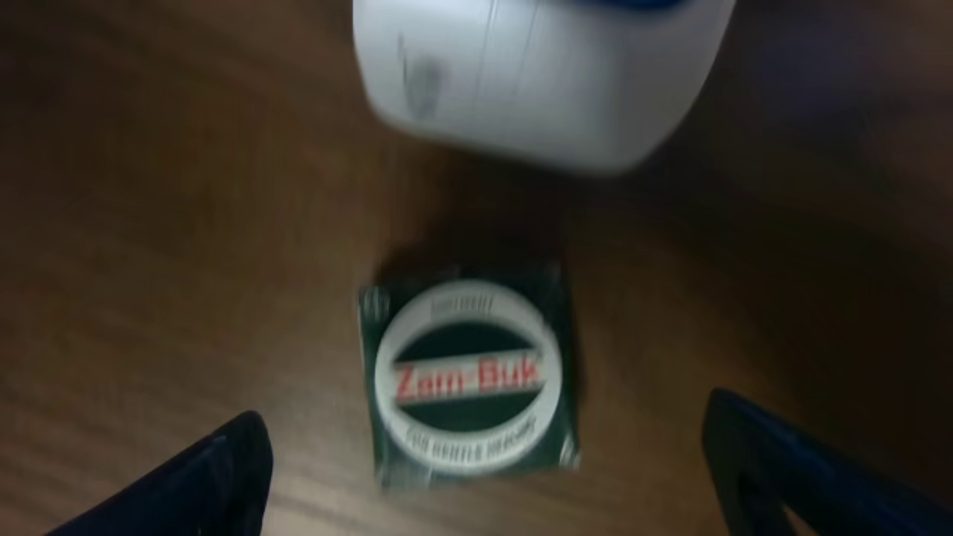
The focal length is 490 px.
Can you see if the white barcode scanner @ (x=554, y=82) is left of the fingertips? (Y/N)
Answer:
N.
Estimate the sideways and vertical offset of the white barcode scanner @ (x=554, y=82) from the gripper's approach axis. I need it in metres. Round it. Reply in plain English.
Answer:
In the tool frame, pointing the fingers straight at the white barcode scanner @ (x=554, y=82) calls for a shift of 0.02 metres right and 0.06 metres up.
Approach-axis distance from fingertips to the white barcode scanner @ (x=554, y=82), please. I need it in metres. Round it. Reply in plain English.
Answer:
Along the gripper's pointing direction, the white barcode scanner @ (x=554, y=82) lies ahead of the fingertips by 0.06 metres.
